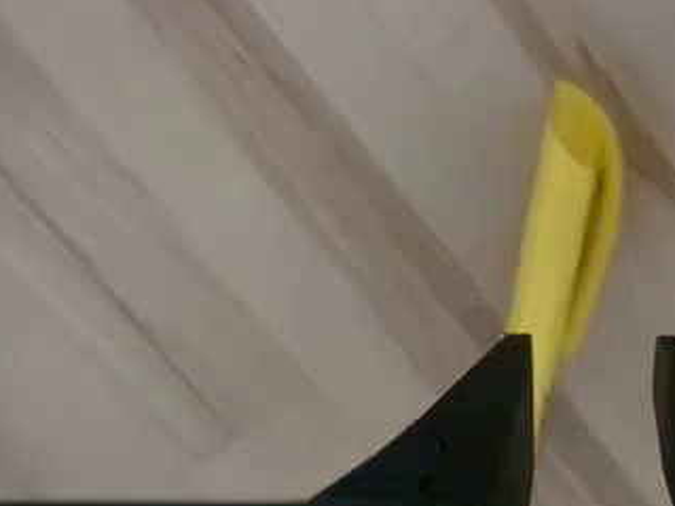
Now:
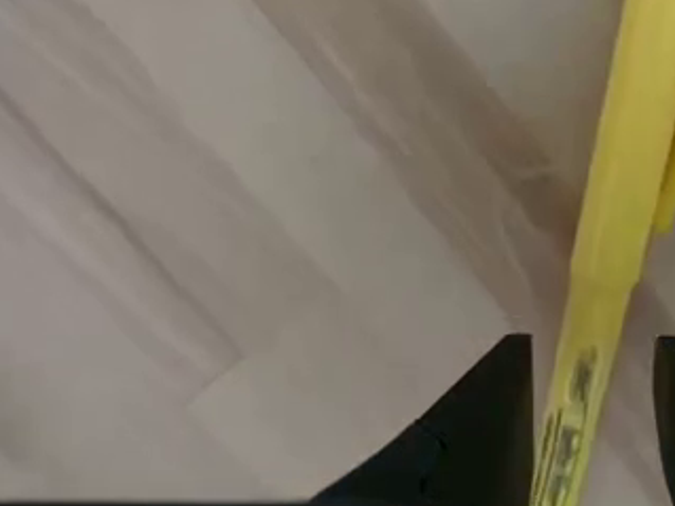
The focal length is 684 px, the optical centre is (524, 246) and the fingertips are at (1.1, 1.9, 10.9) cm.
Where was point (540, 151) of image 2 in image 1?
[477, 290]
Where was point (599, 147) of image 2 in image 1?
[519, 288]
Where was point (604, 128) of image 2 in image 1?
[521, 280]
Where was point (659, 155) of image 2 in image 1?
[562, 295]
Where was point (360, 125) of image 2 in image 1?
[338, 263]
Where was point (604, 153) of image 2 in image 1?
[520, 299]
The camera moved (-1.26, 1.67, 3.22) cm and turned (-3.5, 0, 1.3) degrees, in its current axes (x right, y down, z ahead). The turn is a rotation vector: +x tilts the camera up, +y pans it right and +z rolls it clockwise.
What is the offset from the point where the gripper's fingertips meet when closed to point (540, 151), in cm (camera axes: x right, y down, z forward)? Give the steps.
Match in image 1: (477, 290)
Lens distortion: small
Without the rotation = (477, 290) rotated by (3.5, 0, -1.3) degrees = (478, 249)
Disparity in y = 249 - 151 = 98 px
Pixels from centre = 249 - 246 = 3 px
Depth = (focal length × move down - pixels from centre × move ahead) / disparity = (684 × 1.67 - 3 × 3.22) / 98 = (1142.28 - 9.66) / 98 = 1132.62 / 98 = 11.6 cm
Right of the camera = (x - centre x) × depth / focal length = (540 - 524) × 11.6 / 684 = 0.3 cm
Down from the camera = (y - centre y) × depth / focal length = (151 - 246) × 11.6 / 684 = -1.6 cm
From the fingertips = (right, down, depth) - fingertips = (0.3, -1.6, 11.6) - (1.1, 1.9, 10.9) = (-0.8, -3.5, 0.7) cm
Between the fingers? no
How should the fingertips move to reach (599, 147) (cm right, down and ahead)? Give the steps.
Match in image 1: (519, 288)
Lens distortion: small
Without the rotation = (519, 288) rotated by (3.5, 0, -1.3) degrees = (519, 246)
Disparity in y = 246 - 147 = 99 px
Pixels from centre = 246 - 246 = 0 px
Depth = (focal length × move down - pixels from centre × move ahead) / disparity = (684 × 1.67 - 0 × 3.22) / 99 = (1142.28 - 0) / 99 = 1142.28 / 99 = 11.5 cm
Right of the camera = (x - centre x) × depth / focal length = (599 - 524) × 11.5 / 684 = 1.3 cm
Down from the camera = (y - centre y) × depth / focal length = (147 - 246) × 11.5 / 684 = -1.7 cm
From the fingertips = (right, down, depth) - fingertips = (1.3, -1.7, 11.5) - (1.1, 1.9, 10.9) = (0.2, -3.6, 0.6) cm
Between the fingers? no
